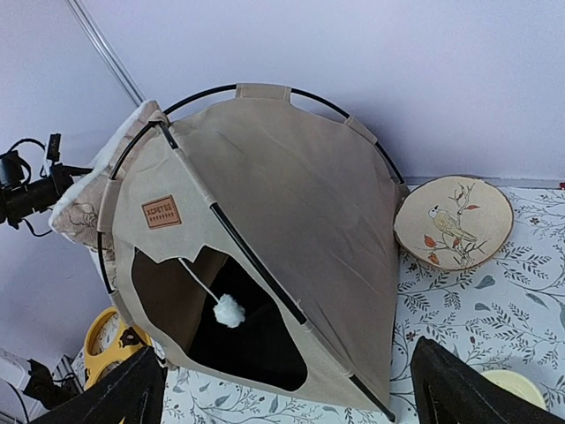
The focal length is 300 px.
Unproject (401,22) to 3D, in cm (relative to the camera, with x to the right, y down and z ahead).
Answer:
(17.7, -28.3, 37.0)

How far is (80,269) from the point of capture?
722mm

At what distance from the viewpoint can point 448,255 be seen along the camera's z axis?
40.0 cm

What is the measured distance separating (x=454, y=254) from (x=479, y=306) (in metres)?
0.091

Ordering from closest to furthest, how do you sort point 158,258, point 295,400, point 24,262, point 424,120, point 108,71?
point 158,258 < point 295,400 < point 424,120 < point 24,262 < point 108,71

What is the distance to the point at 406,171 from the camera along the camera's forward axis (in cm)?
57.4

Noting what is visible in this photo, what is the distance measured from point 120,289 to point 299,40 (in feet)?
1.637

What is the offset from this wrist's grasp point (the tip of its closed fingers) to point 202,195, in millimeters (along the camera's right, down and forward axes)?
(-64, -64, 133)

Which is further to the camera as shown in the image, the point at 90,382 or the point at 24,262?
the point at 24,262

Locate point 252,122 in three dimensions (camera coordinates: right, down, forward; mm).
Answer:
(-35, -97, 324)

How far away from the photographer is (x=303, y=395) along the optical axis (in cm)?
30.7

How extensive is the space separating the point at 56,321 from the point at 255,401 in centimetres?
67.1

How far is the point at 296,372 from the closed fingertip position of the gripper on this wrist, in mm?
345

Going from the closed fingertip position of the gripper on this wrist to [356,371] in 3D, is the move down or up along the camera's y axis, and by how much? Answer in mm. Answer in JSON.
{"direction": "down", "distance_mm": 89}

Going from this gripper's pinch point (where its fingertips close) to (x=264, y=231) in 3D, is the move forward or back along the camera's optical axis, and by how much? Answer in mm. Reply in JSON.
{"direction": "forward", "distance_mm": 151}

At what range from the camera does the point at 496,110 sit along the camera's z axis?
0.384 metres

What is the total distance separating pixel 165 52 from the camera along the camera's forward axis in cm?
63.9

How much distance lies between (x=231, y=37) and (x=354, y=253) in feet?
1.572

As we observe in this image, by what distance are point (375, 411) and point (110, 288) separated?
0.377 metres

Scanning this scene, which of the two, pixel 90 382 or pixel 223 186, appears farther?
pixel 90 382

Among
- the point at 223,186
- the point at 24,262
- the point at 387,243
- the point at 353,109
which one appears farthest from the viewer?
the point at 24,262

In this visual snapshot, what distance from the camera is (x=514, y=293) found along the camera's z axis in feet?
1.028

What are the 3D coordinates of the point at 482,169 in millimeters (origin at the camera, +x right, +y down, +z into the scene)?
(369, -76, 472)

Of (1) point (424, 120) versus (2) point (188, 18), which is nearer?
(1) point (424, 120)

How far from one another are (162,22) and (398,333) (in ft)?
2.533

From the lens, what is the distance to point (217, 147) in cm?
28.0

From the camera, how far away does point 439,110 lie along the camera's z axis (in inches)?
17.51
